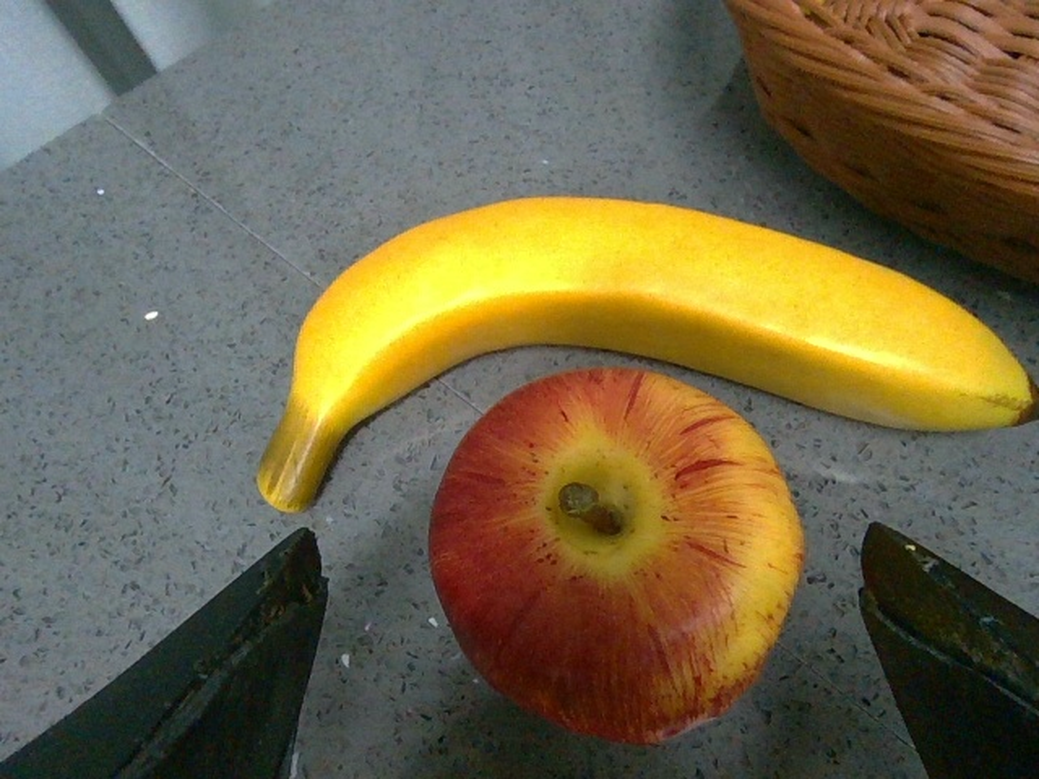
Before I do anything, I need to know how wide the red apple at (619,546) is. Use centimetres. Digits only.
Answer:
6.0
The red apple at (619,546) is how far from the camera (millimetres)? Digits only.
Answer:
105
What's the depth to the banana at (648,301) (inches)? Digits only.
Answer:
6.5
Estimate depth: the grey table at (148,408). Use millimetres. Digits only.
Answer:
205
